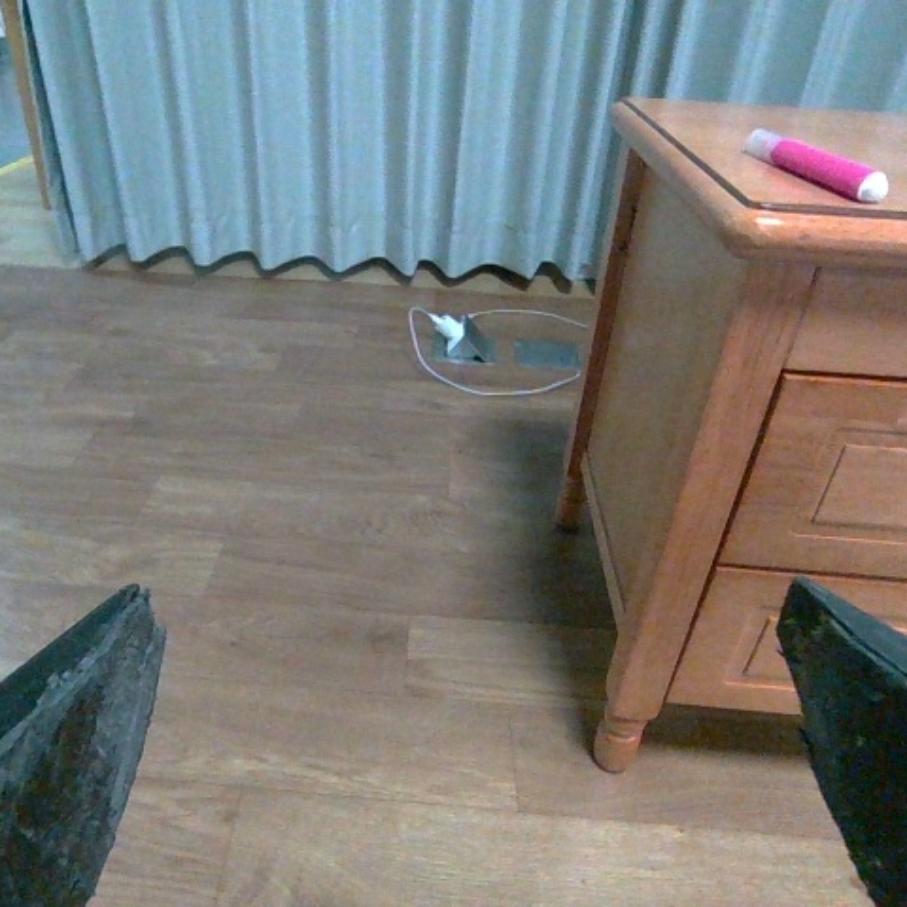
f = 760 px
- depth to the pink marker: 39.4 cm
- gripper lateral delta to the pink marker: Right: 24.2 cm
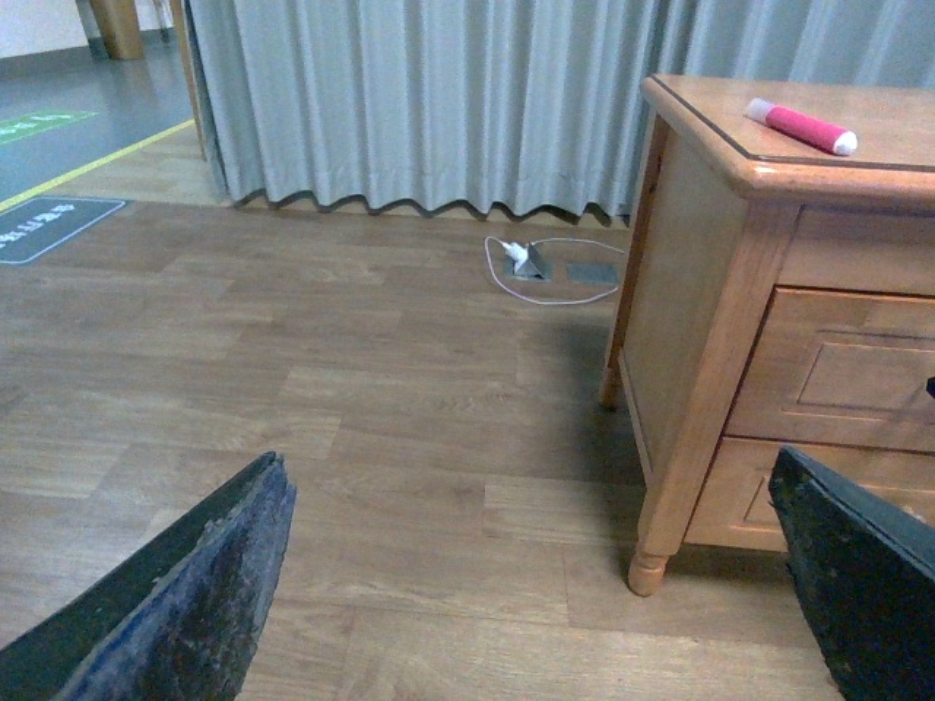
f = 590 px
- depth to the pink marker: 39.2 cm
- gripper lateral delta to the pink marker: Right: 24.1 cm
